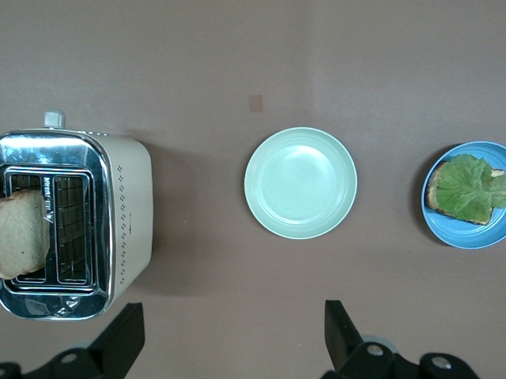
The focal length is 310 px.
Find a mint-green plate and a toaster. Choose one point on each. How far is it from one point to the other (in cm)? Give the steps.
Mint-green plate: pixel (301, 173), depth ≈ 55.3 cm
Toaster: pixel (92, 177), depth ≈ 37.5 cm
Gap across the image ≈ 28.5 cm
Depth gap = 55.3 - 37.5 = 17.8 cm
Distance = √(gap across the image² + depth gap²) = √(28.5² + 17.8²) = 33.6 cm
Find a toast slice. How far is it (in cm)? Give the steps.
Position in the image: (24, 225)
Opposite edges: (24, 190), (24, 273)
Span in the image = 273 - 190 = 83 px
True span ≈ 10.4 cm
Distance from the camera = focal length × true span / span in the image = 310 × 10.4 / 83 = 38.8 cm
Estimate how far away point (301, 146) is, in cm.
54.3
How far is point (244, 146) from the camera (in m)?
0.554
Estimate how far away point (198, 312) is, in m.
0.592
